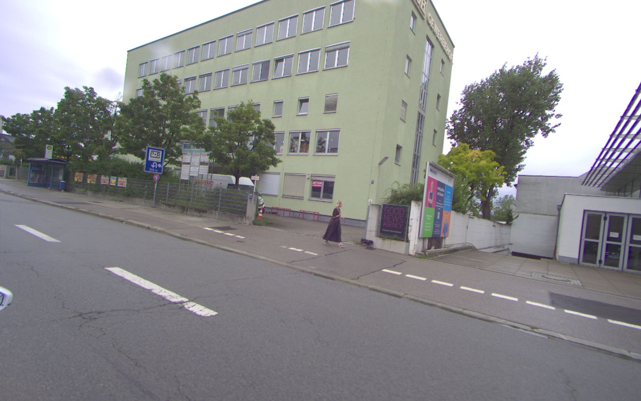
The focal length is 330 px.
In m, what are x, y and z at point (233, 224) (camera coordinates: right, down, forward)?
(-4.49, 0.74, 16.64)

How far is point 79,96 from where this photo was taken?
27074 millimetres

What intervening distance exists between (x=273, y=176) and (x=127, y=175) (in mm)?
11040

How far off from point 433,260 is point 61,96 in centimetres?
3022

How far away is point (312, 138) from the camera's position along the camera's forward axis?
26277 mm

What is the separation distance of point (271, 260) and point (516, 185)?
1645 inches

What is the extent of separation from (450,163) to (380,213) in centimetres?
772

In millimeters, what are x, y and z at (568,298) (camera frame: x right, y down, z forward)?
(5965, 2077, 7970)

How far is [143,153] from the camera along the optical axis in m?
22.0

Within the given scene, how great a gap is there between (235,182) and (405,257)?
13.5m

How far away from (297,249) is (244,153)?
26.0ft

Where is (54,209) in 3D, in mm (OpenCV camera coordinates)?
(-13414, -29, 16544)

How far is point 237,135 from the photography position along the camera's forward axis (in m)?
19.1

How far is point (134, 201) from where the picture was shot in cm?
2285

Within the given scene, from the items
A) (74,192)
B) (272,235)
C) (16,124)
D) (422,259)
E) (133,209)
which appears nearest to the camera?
(422,259)

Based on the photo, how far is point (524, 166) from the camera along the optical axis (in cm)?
3267

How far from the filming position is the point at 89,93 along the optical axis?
28.3 m

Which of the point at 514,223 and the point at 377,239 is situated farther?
the point at 514,223

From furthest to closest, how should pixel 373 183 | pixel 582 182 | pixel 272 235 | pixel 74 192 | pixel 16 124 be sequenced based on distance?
pixel 582 182 → pixel 16 124 → pixel 74 192 → pixel 373 183 → pixel 272 235

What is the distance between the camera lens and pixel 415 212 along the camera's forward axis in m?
12.0

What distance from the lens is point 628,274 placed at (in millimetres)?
14270

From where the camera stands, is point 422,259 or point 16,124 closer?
point 422,259

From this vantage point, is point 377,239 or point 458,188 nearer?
point 377,239
